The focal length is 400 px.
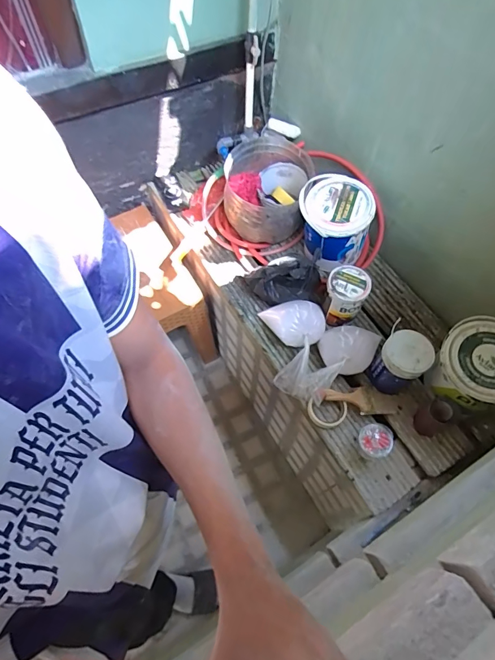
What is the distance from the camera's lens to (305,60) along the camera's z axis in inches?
46.70

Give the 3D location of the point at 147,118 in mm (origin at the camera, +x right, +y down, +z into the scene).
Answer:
(-286, -603, 1141)

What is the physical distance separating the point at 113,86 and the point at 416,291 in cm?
97.8

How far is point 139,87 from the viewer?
1.046 meters

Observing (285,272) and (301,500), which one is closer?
(285,272)

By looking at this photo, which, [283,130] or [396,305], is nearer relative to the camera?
[396,305]

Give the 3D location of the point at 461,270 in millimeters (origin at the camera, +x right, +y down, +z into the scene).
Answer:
(552, -152, 1028)

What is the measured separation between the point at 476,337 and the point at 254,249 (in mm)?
643

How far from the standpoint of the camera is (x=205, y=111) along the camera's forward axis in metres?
1.232

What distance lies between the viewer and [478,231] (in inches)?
38.99

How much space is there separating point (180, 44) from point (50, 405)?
1058mm

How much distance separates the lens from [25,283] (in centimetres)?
26.8

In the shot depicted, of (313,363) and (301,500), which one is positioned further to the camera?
(301,500)

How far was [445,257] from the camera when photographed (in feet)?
3.479

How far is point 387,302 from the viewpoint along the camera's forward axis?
3.836 ft

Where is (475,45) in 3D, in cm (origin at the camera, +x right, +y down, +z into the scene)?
(46.8, -58.4, 82.0)

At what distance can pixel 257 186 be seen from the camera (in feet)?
3.664

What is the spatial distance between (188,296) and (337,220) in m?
0.504

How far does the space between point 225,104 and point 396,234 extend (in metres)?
0.661

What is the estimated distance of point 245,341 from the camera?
3.944 ft

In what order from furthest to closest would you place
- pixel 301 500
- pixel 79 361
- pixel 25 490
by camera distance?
pixel 301 500
pixel 79 361
pixel 25 490

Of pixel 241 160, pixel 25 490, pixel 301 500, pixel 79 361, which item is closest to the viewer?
pixel 25 490

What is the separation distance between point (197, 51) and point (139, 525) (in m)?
1.132
